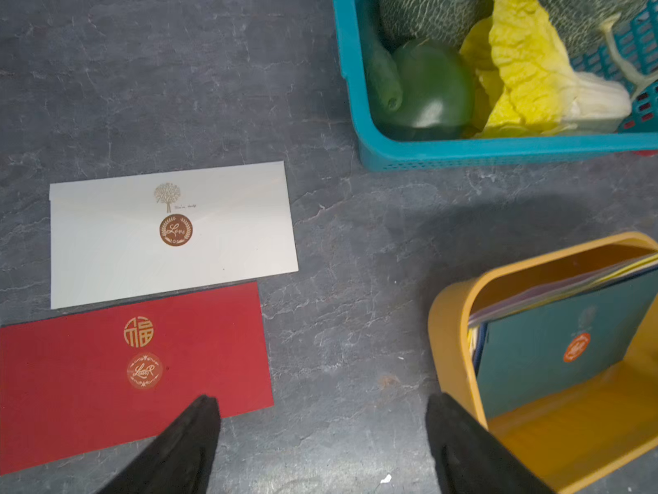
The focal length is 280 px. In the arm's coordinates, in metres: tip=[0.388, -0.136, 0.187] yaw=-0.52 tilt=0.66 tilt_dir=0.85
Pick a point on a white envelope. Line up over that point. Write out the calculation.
White envelope: at (114, 259)
Where the gripper would land: (292, 338)
Offset right in the image ≈ -0.166 m
Offset up in the image ≈ 0.069 m
Image right, in the arm's axes = (cos(yaw), sin(yaw)) = (cos(-0.52), sin(-0.52)) = (0.868, -0.497)
Image up, in the arm's axes = (-sin(yaw), cos(yaw)) = (0.497, 0.868)
Move = offset right × image right + offset up × image up = -0.166 × (0.868, -0.497) + 0.069 × (0.497, 0.868) = (-0.110, 0.142) m
Target = tip + move = (0.388, -0.136) + (-0.110, 0.142) = (0.278, 0.006) m
Distance to move = √((-0.110)² + 0.142²) = 0.180 m
Already lined up (within 0.02 m)? 0.180 ≥ 0.02, so no
